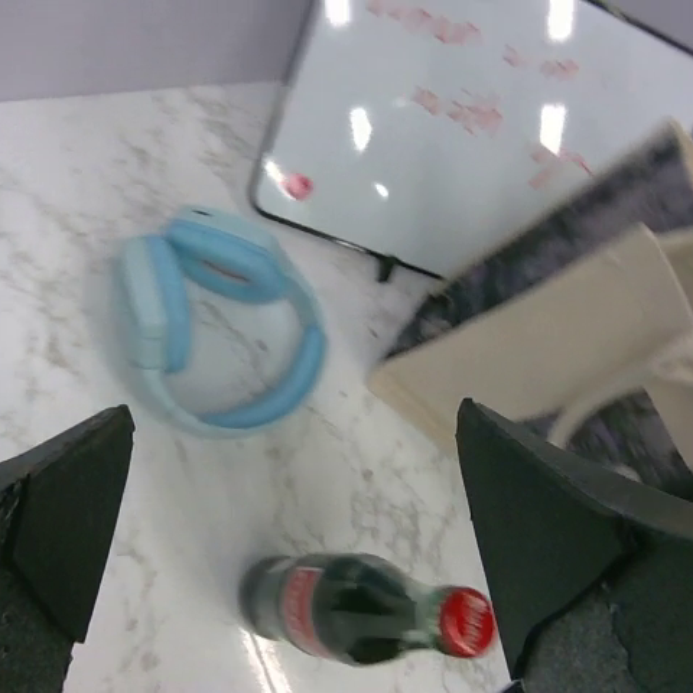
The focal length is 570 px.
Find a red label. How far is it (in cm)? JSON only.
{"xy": [305, 578], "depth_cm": 34.2}
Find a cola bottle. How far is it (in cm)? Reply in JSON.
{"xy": [345, 607], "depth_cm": 30.2}
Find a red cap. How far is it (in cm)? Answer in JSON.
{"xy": [465, 620], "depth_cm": 23.0}
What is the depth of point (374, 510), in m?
0.538
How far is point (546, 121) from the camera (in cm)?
56.6
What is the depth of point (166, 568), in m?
0.459
